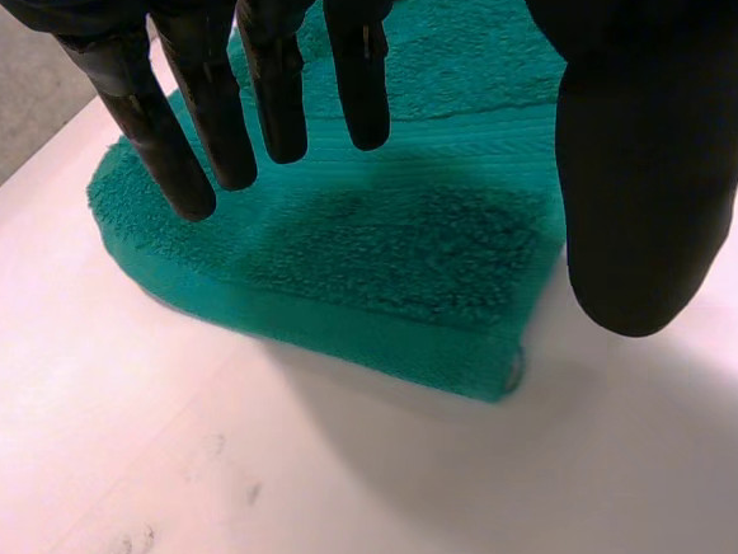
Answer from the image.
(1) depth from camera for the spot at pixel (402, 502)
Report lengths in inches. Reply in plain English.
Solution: In camera coordinates, the spot at pixel (402, 502) has a depth of 5 inches.
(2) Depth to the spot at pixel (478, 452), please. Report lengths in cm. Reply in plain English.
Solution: From where the picture was taken, the spot at pixel (478, 452) is about 12 centimetres away.
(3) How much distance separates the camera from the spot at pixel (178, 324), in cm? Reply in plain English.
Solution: The camera is separated from the spot at pixel (178, 324) by 20 centimetres.
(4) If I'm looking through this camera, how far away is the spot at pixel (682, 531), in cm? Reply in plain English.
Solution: The spot at pixel (682, 531) lies at roughly 9 centimetres from the camera.
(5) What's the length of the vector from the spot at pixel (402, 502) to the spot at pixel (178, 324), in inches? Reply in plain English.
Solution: The spot at pixel (402, 502) and the spot at pixel (178, 324) are 5 inches apart.
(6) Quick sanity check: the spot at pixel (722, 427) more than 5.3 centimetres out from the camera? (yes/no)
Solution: Yes
